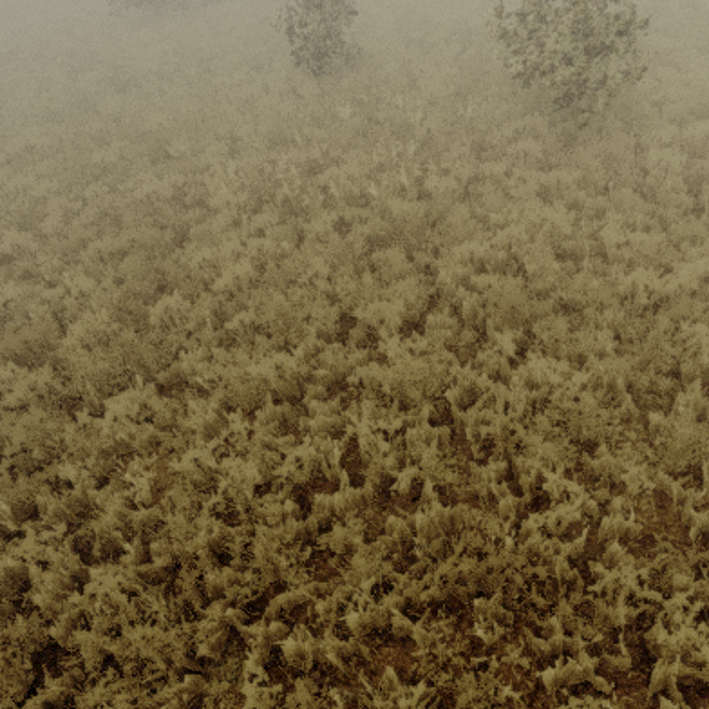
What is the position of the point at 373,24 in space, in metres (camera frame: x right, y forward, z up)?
(0.68, 17.83, 9.98)

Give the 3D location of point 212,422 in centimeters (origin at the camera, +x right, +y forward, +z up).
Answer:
(-152, 651, -75)

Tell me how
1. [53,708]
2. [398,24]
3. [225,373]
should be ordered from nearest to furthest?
[53,708]
[225,373]
[398,24]

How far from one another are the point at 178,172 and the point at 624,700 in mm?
10588

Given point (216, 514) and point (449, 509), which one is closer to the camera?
point (449, 509)

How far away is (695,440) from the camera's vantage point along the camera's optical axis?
4.91 m

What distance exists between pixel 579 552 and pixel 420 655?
5.11 ft

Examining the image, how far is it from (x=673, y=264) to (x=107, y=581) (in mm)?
6796

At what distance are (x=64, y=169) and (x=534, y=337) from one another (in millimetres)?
11176

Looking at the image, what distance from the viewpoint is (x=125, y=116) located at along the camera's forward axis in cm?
1473

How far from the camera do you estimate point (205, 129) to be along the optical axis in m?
13.1

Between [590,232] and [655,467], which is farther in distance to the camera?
[590,232]

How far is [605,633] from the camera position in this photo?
4209 mm

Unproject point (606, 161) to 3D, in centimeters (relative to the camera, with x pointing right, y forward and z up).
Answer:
(413, 912, 312)

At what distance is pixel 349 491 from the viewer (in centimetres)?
534

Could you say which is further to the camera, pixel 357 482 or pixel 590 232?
pixel 590 232

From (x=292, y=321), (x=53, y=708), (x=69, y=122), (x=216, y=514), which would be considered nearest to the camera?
(x=53, y=708)

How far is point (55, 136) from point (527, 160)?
11339 mm

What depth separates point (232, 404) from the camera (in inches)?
259

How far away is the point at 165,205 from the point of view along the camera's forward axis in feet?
33.7

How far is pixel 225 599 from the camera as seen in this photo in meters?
4.91

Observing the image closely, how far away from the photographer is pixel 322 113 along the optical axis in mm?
12267

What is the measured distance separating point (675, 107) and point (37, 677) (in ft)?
37.9
